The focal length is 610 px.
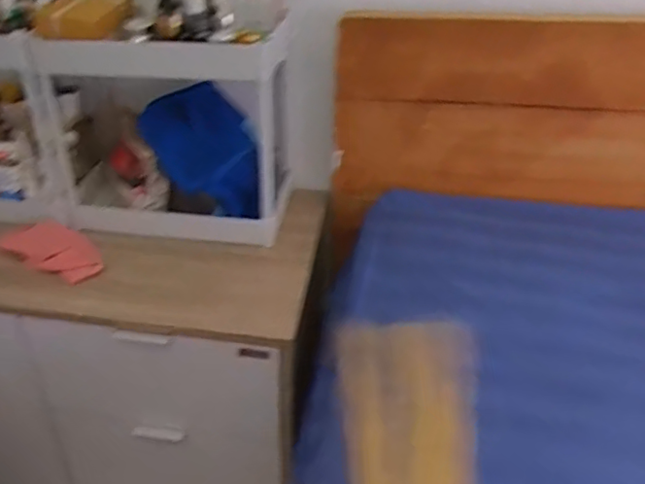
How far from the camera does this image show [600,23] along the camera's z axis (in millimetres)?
809

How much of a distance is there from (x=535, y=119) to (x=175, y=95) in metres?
0.538

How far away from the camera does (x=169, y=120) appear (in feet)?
3.259

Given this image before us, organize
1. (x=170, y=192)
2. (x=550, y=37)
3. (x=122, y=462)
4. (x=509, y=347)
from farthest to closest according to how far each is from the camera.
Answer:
(x=122, y=462)
(x=170, y=192)
(x=550, y=37)
(x=509, y=347)

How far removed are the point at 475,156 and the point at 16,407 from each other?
34.38 inches

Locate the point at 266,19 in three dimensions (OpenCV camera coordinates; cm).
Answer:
(-8.0, -31.6, 86.2)

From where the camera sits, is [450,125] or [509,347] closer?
[509,347]

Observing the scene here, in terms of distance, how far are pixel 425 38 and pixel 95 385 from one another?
79.7 centimetres

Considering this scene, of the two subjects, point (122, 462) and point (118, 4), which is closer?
point (118, 4)

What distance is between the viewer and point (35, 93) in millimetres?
961

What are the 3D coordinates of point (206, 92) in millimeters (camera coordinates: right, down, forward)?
(-187, -241, 969)

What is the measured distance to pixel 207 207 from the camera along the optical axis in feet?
2.980

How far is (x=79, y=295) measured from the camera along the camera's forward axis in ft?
2.835

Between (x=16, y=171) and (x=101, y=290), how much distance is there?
28.0cm

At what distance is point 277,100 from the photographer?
967mm

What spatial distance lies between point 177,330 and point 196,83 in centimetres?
39.2

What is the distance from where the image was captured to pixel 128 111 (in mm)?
978

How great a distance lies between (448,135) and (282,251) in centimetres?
29.9

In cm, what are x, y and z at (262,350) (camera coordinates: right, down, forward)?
(-7.9, 14.1, 79.5)

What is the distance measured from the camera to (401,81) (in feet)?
2.865

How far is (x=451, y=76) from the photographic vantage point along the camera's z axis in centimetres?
87.4

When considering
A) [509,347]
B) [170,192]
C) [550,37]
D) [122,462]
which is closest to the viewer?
[509,347]
